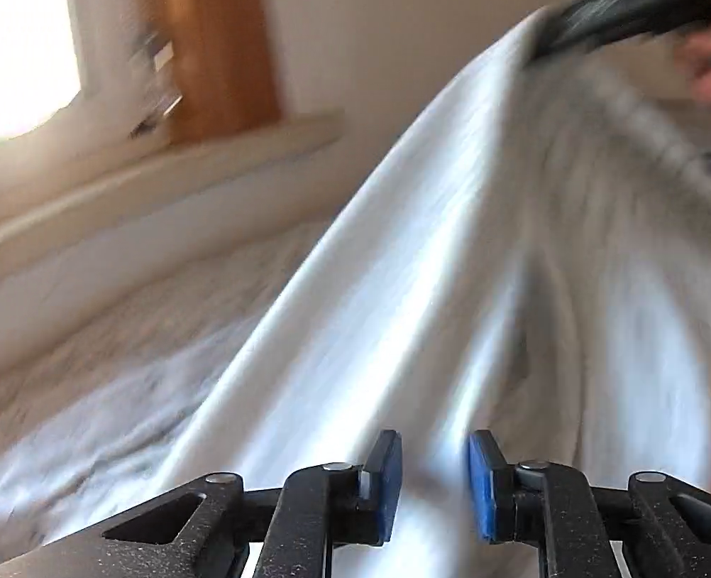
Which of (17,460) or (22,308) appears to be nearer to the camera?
(17,460)

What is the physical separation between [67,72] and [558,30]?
0.44 meters

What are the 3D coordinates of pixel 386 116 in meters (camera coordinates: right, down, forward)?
(0.029, -0.184, 0.549)

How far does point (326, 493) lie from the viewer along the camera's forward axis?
8.5cm

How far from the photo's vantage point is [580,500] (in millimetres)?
77

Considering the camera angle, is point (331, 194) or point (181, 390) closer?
point (181, 390)

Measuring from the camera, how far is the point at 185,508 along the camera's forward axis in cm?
8.1

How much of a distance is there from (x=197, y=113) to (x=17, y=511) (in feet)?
1.12

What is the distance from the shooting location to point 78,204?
0.34 m

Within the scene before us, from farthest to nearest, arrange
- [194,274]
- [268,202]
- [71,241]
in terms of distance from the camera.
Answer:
[268,202], [194,274], [71,241]

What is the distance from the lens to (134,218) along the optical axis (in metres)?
0.37

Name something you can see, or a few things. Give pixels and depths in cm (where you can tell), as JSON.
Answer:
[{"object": "white patterned garment", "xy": [460, 254]}, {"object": "pale sill", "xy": [105, 199], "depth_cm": 35.0}]

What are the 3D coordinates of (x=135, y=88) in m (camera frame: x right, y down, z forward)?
(-0.219, -0.192, 0.461)

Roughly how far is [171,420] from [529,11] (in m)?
0.72

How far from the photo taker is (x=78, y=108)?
431mm

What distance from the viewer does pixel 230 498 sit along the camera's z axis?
8.3cm

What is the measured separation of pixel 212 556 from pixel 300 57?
467 mm

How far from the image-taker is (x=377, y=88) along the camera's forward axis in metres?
0.53
